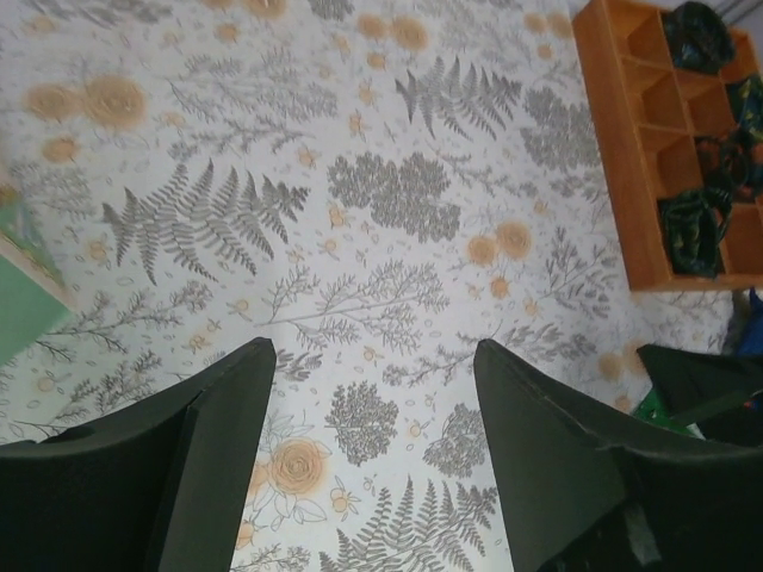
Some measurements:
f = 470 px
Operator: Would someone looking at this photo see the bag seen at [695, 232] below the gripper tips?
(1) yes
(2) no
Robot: 2
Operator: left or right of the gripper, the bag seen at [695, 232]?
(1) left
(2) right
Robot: 2
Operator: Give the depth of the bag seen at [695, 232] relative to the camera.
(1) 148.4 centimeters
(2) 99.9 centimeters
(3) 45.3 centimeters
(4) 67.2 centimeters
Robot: 3
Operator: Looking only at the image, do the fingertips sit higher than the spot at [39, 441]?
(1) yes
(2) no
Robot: 1
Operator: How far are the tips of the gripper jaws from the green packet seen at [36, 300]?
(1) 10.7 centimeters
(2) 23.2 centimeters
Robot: 2
